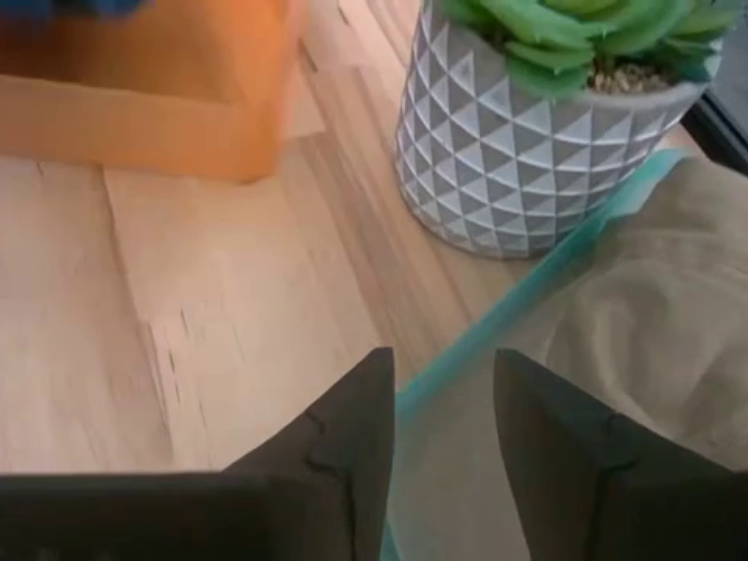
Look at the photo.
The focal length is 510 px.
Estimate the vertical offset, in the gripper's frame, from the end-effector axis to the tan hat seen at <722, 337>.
Down: 2.7 centimetres
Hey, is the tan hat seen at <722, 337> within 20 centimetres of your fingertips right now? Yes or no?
Yes
